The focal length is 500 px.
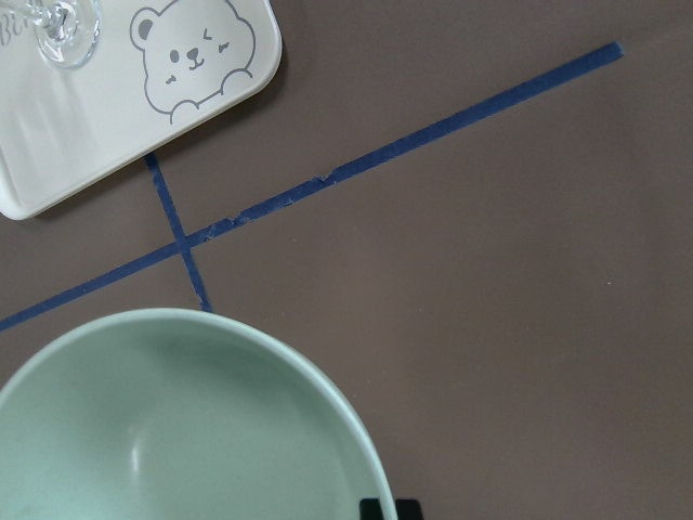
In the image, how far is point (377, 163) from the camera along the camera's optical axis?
33.5 cm

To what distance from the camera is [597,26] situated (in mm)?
282

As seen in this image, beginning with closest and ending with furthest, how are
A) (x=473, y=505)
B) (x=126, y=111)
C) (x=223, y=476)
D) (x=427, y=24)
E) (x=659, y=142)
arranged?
(x=223, y=476)
(x=659, y=142)
(x=427, y=24)
(x=473, y=505)
(x=126, y=111)

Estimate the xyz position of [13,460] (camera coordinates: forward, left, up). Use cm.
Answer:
(17.2, 11.6, -7.0)

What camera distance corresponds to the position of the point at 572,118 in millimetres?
292

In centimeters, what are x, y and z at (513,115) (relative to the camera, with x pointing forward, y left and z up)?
(30.2, -10.0, 8.6)

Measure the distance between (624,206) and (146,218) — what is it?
344 millimetres

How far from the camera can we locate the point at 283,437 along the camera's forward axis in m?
0.186

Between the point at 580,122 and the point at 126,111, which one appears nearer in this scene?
the point at 580,122

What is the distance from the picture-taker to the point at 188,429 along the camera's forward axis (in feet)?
0.615

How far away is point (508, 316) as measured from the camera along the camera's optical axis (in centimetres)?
31.8

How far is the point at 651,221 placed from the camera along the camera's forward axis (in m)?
0.284

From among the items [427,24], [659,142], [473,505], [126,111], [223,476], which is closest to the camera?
[223,476]

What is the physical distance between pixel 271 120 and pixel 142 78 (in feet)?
0.385

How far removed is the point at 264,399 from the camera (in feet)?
0.612

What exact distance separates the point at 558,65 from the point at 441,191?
98mm

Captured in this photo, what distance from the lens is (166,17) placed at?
37.6cm

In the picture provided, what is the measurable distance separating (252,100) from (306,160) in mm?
61

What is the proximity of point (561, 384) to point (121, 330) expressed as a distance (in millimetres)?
257

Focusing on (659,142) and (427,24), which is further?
(427,24)

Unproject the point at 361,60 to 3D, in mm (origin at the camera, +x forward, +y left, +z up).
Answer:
(331, -9, 131)

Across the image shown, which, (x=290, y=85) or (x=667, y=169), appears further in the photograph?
(x=290, y=85)

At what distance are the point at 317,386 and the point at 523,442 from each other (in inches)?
7.80
